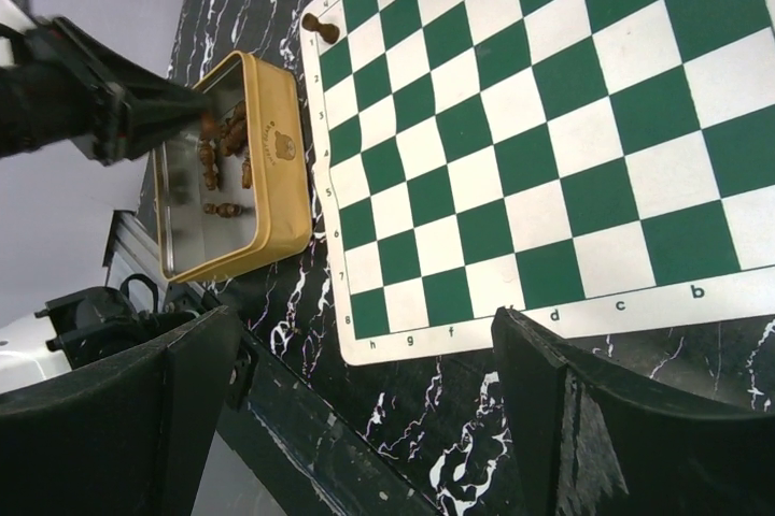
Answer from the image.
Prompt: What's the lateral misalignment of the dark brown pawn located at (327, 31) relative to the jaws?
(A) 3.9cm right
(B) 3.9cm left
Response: (B) 3.9cm left

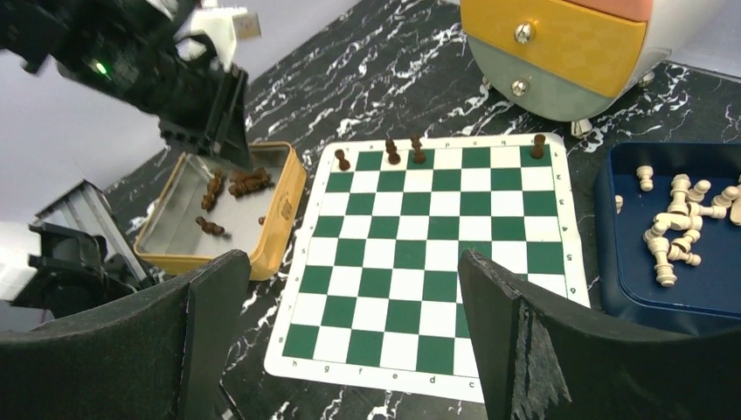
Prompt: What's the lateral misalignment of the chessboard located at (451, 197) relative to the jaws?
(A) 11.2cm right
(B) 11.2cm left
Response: (A) 11.2cm right

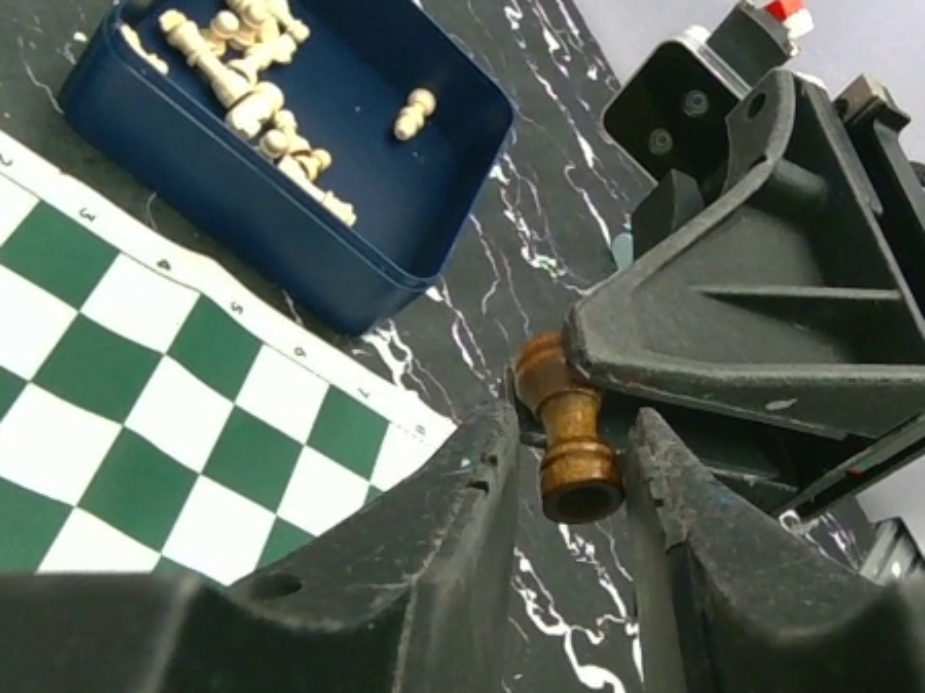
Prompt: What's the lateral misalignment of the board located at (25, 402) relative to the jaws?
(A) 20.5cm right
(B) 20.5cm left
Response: (B) 20.5cm left

